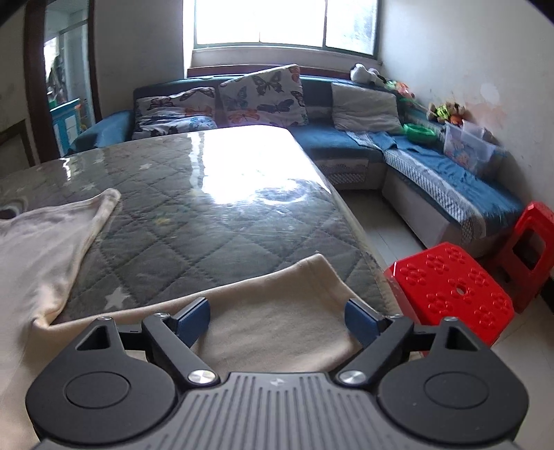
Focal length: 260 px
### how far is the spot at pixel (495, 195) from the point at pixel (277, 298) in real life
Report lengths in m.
1.54m

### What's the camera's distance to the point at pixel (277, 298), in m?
0.18m

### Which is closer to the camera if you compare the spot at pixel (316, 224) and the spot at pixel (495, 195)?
the spot at pixel (316, 224)

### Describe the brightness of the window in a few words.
Very bright, overexposed white

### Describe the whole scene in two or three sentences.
A cream cloth lies spread on a dark, marble-patterned table, with black gripper fingers at the bottom of the view. Behind the table is a blue bench with cushions beneath a window, and red stools stand to the right. Small items and a plastic container sit along the bench on the right side.

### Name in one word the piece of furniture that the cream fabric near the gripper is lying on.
Table

